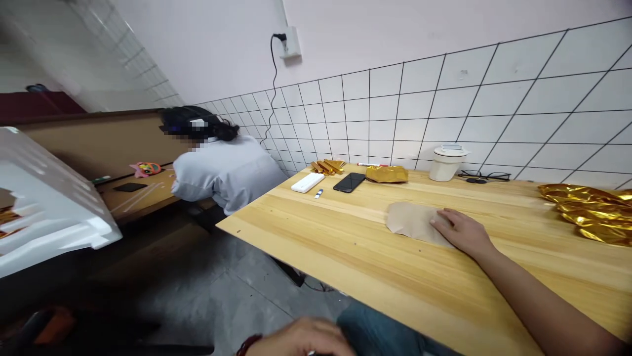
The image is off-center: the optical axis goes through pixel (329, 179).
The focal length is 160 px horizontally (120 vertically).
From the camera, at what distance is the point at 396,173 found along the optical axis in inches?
24.19

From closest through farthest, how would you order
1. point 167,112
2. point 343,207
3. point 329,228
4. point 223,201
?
point 329,228, point 343,207, point 167,112, point 223,201

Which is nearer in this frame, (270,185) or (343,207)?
(343,207)

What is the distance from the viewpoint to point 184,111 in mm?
590

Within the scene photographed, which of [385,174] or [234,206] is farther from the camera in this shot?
[234,206]

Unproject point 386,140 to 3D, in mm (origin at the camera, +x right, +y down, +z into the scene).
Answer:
(232, -211, 635)

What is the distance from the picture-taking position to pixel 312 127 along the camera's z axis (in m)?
0.76

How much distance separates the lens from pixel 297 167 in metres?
1.04

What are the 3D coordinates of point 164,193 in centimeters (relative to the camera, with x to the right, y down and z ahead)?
(-92.0, 10.0, 87.0)

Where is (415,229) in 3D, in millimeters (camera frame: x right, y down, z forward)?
(217, 166, 393)

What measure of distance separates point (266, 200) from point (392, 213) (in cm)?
44.0

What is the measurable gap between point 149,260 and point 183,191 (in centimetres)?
108.9

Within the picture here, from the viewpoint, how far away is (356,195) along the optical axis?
547 mm

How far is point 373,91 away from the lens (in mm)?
534

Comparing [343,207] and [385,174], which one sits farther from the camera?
[385,174]

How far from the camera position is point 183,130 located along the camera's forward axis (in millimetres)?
586

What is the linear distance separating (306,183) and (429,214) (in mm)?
419

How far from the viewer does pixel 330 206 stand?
51.5cm

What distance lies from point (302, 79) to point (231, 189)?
66.0 cm

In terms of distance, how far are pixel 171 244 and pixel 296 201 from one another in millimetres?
1409

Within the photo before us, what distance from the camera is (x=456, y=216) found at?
1.198ft

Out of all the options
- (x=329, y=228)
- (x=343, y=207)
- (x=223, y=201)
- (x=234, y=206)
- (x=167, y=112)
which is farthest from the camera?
(x=223, y=201)

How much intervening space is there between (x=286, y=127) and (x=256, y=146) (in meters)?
0.21
